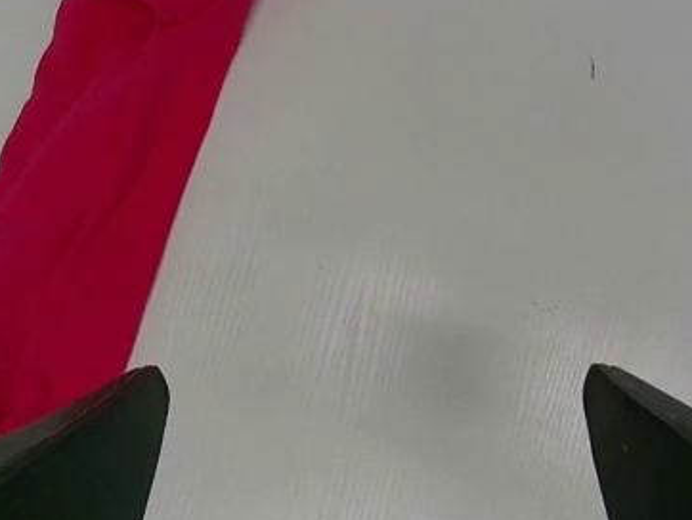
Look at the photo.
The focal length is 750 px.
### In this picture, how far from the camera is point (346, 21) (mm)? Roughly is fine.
474

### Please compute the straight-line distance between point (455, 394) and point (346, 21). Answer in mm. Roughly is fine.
241

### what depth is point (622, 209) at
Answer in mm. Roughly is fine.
438

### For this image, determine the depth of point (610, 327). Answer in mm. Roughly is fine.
433

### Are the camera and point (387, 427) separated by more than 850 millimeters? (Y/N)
N

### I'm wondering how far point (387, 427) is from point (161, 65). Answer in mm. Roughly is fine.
256

